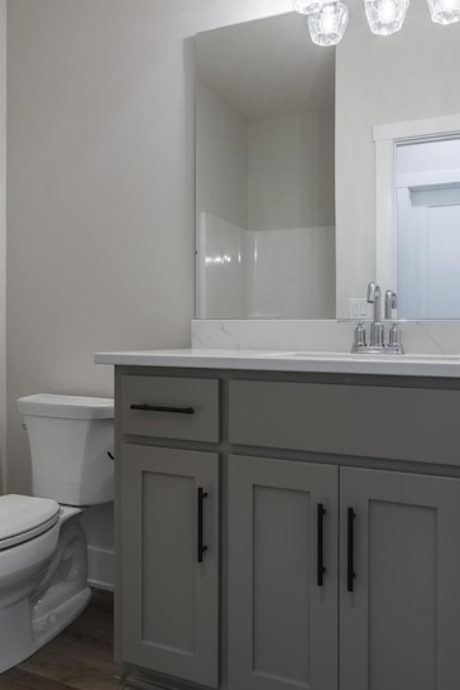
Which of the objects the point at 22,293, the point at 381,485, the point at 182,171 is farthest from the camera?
the point at 22,293

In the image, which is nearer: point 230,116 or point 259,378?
point 259,378

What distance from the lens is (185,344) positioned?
211 cm

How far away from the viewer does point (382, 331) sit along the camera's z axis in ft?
5.72

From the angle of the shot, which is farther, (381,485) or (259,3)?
(259,3)

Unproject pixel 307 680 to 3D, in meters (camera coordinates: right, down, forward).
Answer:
(0.18, 0.75, 1.37)

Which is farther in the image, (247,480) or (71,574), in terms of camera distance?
(71,574)

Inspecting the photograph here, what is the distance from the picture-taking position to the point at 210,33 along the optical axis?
199 centimetres

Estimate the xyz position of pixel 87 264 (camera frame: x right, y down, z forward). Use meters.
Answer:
(-0.55, -0.31, 2.30)

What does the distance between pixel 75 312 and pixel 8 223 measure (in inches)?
21.2

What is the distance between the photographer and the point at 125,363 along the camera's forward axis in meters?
1.56

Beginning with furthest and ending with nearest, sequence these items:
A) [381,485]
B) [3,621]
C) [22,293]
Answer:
[22,293] > [3,621] > [381,485]

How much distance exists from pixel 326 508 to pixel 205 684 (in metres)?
0.56

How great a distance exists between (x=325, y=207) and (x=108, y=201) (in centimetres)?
87

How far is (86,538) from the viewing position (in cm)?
223

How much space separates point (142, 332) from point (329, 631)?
122 cm

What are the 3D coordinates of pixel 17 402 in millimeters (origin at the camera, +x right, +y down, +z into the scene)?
(-809, 214, 2291)

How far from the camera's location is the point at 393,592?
1.27 metres

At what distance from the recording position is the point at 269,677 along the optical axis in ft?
4.63

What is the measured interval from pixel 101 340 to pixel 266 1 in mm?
1335

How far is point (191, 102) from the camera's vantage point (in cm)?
207

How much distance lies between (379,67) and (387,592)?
1458 millimetres

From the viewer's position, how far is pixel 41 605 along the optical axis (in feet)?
6.40
